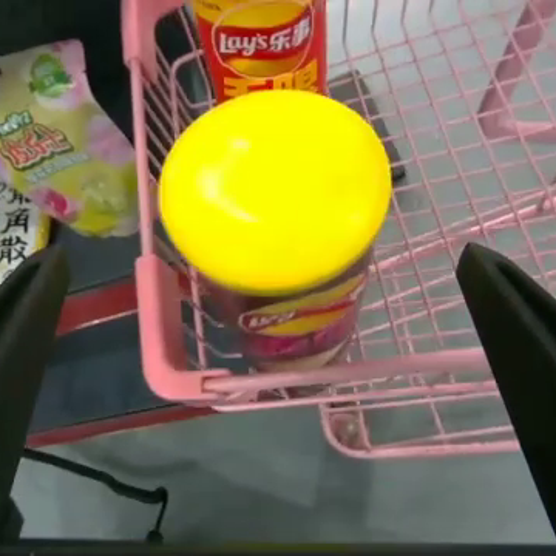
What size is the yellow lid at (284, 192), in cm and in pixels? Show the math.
Real size: about 6.7 cm
Endpoints: (159, 192), (389, 192)
Size in pixels = 389 - 159 = 230 px
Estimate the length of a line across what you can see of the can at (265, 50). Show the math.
Real size: about 6.4 cm
Endpoints: (204, 50), (325, 50)
Size in pixels = 325 - 204 = 121 px
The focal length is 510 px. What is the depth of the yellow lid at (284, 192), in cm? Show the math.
Distance = focal length * real size / size in pixels = 510 * 6.7 / 230 = 14.9 cm
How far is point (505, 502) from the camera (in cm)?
79.2
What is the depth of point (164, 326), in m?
0.25
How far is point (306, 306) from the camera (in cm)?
16.7
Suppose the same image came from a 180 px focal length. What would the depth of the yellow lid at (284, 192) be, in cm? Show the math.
Distance = focal length * real size / size in pixels = 180 * 6.7 / 230 = 5.2 cm
